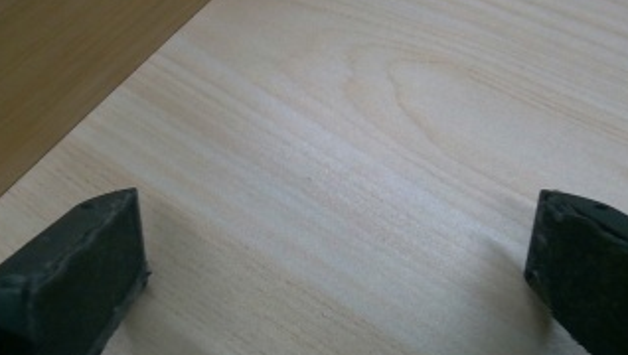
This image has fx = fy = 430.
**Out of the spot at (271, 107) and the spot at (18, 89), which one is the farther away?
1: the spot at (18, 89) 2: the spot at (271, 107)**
2

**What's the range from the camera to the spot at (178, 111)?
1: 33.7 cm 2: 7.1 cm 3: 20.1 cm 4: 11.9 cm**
4

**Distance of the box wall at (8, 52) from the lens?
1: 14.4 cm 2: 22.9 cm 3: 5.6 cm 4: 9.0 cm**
4

